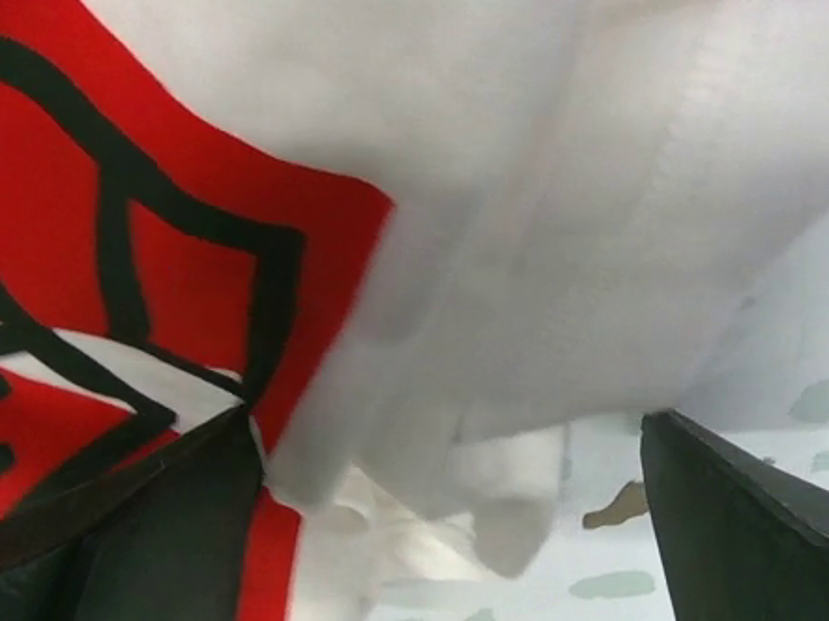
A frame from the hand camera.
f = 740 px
- range to the cloth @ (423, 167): 0.117 m
- lateral correction for the cloth: left: 0.004 m
